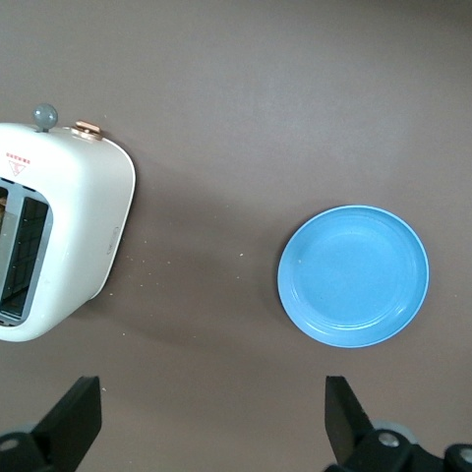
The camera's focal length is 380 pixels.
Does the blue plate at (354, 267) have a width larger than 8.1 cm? yes
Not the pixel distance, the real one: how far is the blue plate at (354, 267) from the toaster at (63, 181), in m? Best guess: 0.377 m.
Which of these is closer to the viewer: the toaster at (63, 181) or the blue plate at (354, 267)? That's the toaster.
